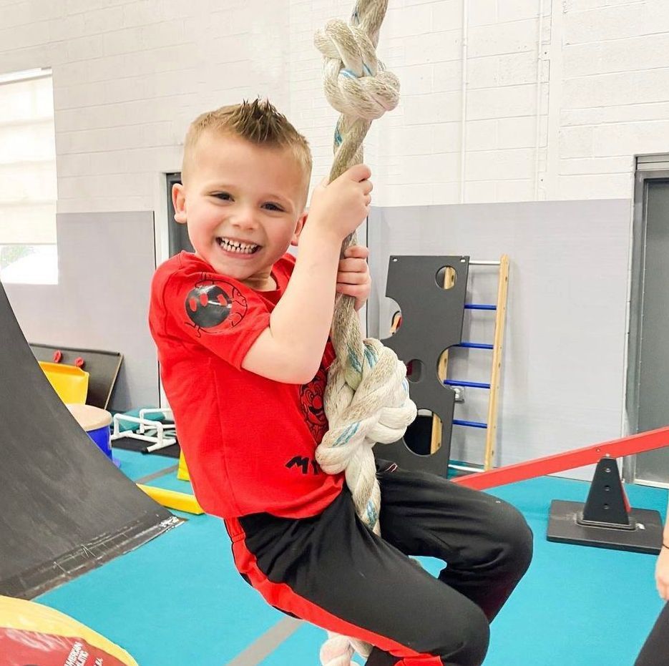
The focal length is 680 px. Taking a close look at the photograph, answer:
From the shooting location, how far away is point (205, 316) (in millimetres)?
1066

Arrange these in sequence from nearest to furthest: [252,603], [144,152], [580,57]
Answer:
[252,603]
[580,57]
[144,152]

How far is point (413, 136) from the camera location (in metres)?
4.21

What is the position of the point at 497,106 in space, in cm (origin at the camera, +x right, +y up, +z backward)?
(95, 131, -392)

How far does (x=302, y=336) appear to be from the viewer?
1.02 meters

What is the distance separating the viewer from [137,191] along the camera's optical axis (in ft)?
17.1

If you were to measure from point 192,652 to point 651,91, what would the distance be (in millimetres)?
3411

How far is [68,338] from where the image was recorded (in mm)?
5730

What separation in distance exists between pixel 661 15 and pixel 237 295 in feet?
11.1

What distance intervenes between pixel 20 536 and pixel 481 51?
3.45m

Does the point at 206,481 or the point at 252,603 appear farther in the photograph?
the point at 252,603

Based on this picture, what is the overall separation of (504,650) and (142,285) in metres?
3.94

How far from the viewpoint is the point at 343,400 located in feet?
3.85

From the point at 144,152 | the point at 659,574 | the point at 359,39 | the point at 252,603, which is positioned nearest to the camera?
the point at 359,39

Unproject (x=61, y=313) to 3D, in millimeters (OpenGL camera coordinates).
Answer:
(-2314, 164, -5730)

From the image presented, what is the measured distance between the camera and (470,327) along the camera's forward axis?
411cm

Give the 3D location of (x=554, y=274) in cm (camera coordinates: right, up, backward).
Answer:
(126, 33, -385)

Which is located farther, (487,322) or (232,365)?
(487,322)

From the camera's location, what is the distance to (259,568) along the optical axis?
3.86 feet

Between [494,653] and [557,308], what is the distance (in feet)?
7.04

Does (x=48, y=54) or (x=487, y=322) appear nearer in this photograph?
(x=487, y=322)

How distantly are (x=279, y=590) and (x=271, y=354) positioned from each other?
0.44m

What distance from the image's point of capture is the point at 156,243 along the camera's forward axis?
5.17 meters
